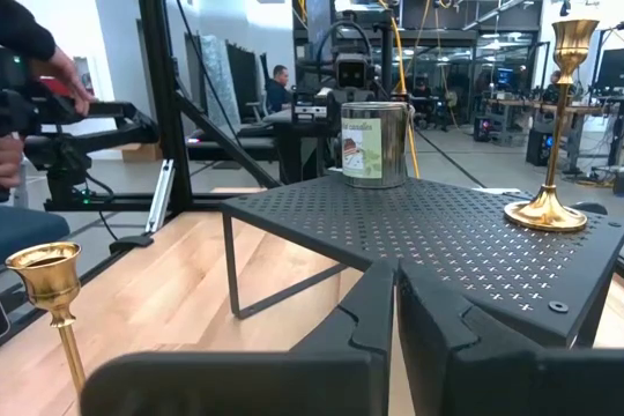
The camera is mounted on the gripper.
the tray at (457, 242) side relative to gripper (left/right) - Right.
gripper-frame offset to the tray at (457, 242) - Right: 2.5 inches, down: 2.6 inches, forward: 6.5 inches.
